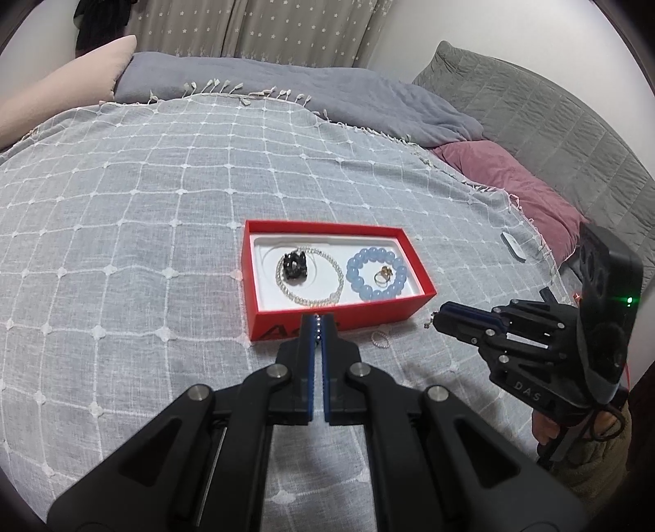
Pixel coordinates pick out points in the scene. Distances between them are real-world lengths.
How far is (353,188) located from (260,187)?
16.9 centimetres

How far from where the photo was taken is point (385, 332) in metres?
0.252

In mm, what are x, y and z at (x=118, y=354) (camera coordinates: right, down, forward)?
(-164, 80, 150)

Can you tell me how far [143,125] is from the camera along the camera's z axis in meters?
0.404

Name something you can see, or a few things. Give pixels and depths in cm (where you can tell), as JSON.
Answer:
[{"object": "grey bedspread", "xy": [122, 245], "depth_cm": 21.6}, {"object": "small pearl ring", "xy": [379, 339]}, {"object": "thin sparkly chain", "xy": [317, 327]}]

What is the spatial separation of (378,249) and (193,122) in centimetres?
49.1

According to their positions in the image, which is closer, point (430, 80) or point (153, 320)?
point (153, 320)

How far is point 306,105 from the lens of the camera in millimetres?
640

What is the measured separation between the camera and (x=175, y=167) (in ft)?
1.078

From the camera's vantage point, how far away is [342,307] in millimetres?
189

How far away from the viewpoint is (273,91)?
59.9cm

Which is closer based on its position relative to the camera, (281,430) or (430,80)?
(281,430)

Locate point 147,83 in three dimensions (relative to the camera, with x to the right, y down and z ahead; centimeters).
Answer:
(-49.5, -50.9, 47.5)

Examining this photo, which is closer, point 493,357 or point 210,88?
point 493,357

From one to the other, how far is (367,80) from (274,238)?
125.2 centimetres

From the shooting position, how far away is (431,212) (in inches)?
18.60

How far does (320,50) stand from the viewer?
170.2 centimetres

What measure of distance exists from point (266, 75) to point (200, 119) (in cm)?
40.8
